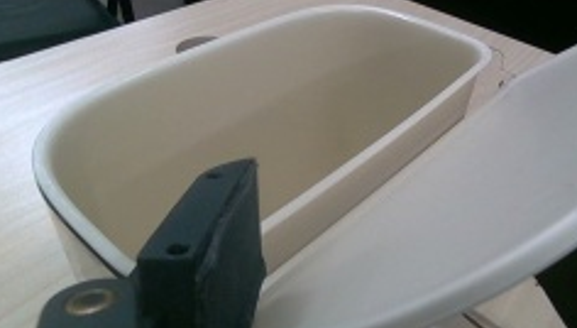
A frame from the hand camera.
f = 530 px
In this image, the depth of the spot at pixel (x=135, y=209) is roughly 18.4 cm.
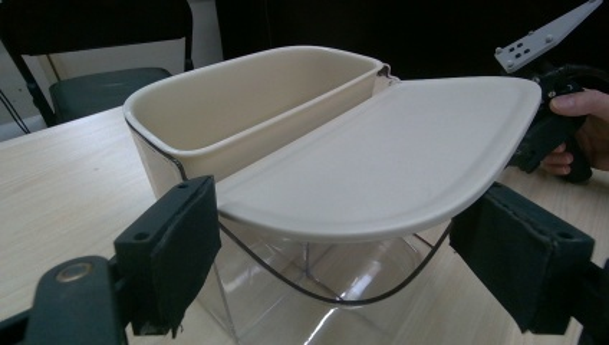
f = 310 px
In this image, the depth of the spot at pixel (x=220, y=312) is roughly 19.7 cm.
